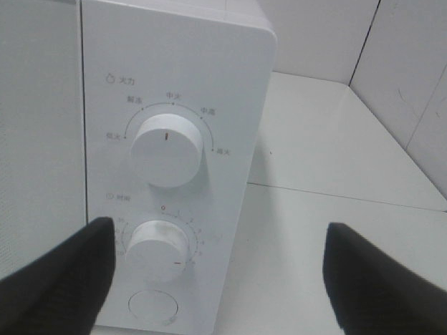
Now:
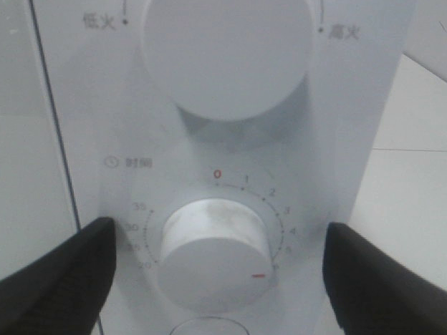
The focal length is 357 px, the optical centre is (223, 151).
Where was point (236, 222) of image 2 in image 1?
[169, 234]
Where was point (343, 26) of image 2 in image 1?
[222, 149]
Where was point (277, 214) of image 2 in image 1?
[194, 232]
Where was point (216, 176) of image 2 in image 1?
[162, 209]
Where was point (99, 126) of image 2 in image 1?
[106, 179]
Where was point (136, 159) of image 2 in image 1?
[122, 196]
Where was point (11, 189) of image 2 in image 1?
[57, 203]
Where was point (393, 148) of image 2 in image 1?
[330, 194]
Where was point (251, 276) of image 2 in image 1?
[174, 263]
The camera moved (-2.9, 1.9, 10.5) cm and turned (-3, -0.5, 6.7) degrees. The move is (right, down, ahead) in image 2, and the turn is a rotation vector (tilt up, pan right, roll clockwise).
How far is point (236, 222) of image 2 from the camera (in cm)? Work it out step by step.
Match in image 1: (169, 234)
Lens distortion: small
Without the rotation = (169, 234) rotated by (3, 0.5, -6.7) degrees = (182, 220)
Disparity in x = 182 - 236 = -54 px
Pixels from centre = 182 - 223 = -41 px
Depth = (focal length * move right - pixels from centre * move ahead) / disparity = (357 * (-2.9) - (-41) * 10.5) / (-54) = (-1035.3 - (-430.5)) / (-54) = -604.8 / (-54) = 11.2 cm
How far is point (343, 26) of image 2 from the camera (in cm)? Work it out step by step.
Match in image 1: (222, 149)
Lens distortion: small
Without the rotation = (222, 149) rotated by (3, 0.5, -6.7) degrees = (224, 130)
Disparity in x = 224 - 343 = -119 px
Pixels from centre = 224 - 223 = 1 px
Depth = (focal length * move right - pixels from centre * move ahead) / disparity = (357 * (-2.9) - 1 * 10.5) / (-119) = (-1035.3 - 10.5) / (-119) = -1045.8 / (-119) = 8.8 cm
